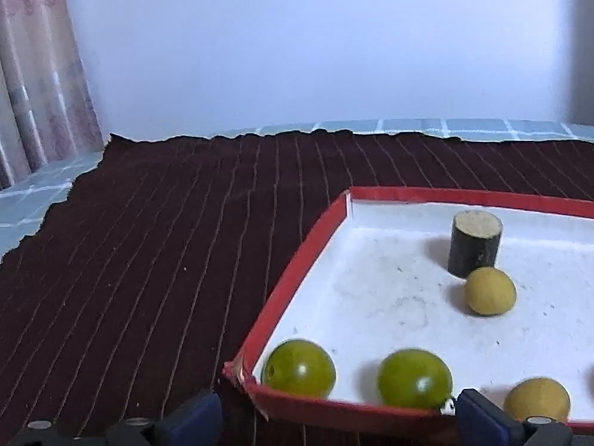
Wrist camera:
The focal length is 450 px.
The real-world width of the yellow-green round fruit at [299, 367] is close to 3.2 cm.
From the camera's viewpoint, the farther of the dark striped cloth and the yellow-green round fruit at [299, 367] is the dark striped cloth.
